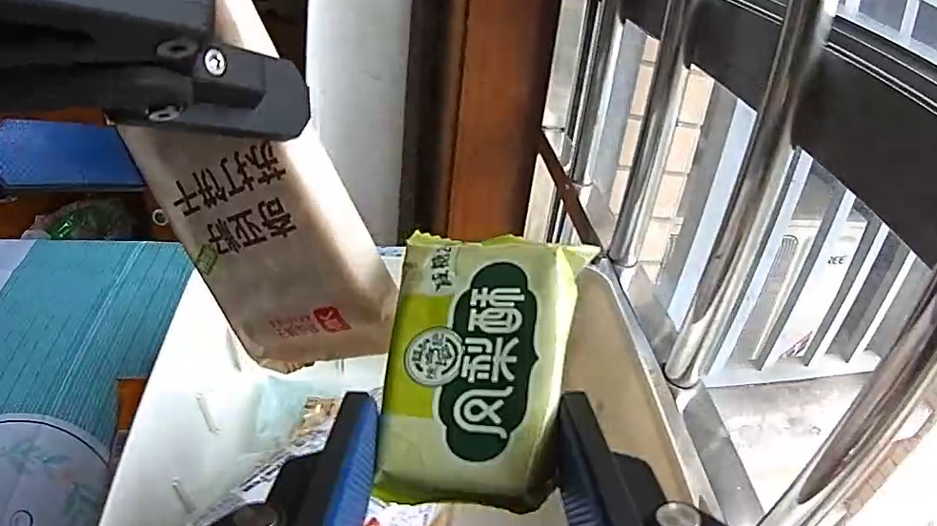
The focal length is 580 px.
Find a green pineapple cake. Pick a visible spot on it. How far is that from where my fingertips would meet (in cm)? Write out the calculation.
Where the fingertips would meet: pixel (469, 416), depth ≈ 12.9 cm
Green pineapple cake: pixel (478, 386), depth ≈ 11.4 cm
Forward = object depth - fingertip depth = 11.4 - 12.9 = -1.5 cm
Right of the fingertips ≈ 0.2 cm
Down from the fingertips ≈ -1.0 cm
Straight-line distance = √(forward² + right² + down²) = √((-1.5)² + 0.2² + (-1.0)²) = 1.8 cm
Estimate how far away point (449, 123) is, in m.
0.621
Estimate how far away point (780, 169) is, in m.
0.230
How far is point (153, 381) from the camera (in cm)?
23.8
